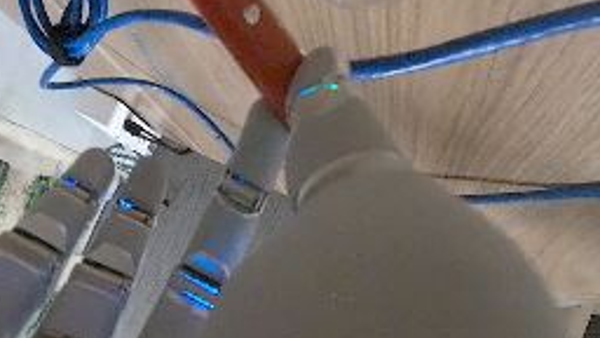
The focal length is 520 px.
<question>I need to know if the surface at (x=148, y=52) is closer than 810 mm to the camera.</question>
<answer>Yes</answer>
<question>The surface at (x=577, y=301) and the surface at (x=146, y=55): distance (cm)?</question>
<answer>Roughly 52.1 cm.</answer>
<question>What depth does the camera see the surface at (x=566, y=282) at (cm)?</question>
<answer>It's roughly 56.2 cm from the lens.</answer>
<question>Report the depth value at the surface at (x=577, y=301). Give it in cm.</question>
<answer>Close to 60.6 cm.</answer>
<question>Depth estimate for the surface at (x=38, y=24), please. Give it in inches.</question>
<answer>Estimated at 14.5 in.</answer>
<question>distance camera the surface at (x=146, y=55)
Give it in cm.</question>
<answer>It's 52.9 cm away.</answer>
